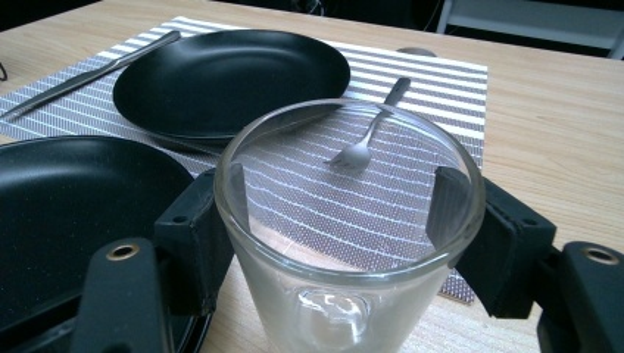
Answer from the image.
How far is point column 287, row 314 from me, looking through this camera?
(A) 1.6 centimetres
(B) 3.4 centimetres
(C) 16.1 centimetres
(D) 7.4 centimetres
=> (D) 7.4 centimetres
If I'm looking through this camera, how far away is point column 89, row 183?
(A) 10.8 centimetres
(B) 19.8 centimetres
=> (B) 19.8 centimetres
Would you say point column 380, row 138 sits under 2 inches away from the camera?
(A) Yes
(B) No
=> (B) No
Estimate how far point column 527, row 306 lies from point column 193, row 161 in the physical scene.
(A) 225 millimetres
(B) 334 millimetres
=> (A) 225 millimetres
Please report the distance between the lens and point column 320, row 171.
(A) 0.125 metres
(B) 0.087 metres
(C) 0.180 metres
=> (A) 0.125 metres
